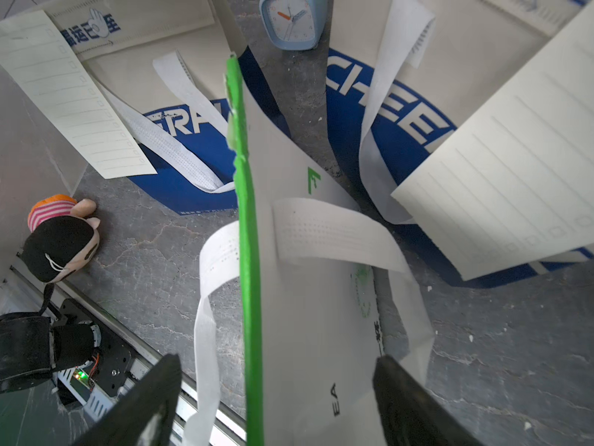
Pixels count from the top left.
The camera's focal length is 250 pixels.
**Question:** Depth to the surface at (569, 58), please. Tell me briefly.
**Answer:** 93 millimetres or so.

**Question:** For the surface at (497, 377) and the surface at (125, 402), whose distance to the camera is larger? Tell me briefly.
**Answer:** The surface at (497, 377) is the more distant one.

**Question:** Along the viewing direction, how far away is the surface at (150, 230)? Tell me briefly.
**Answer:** The depth is 425 millimetres.

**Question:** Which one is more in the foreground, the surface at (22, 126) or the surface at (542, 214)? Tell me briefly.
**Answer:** The surface at (542, 214).

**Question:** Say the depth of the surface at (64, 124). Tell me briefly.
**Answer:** 222 millimetres.

